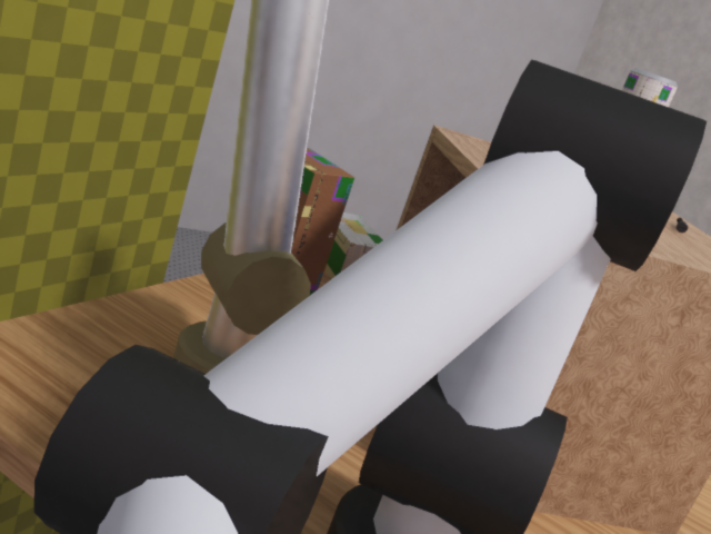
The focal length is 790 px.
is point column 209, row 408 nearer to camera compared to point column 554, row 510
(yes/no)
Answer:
yes
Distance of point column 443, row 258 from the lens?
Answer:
approximately 0.44 m
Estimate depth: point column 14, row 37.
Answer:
approximately 0.98 m
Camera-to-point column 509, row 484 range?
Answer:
approximately 0.51 m
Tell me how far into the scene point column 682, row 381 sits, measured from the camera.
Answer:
approximately 0.70 m
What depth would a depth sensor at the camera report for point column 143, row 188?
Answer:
approximately 1.30 m
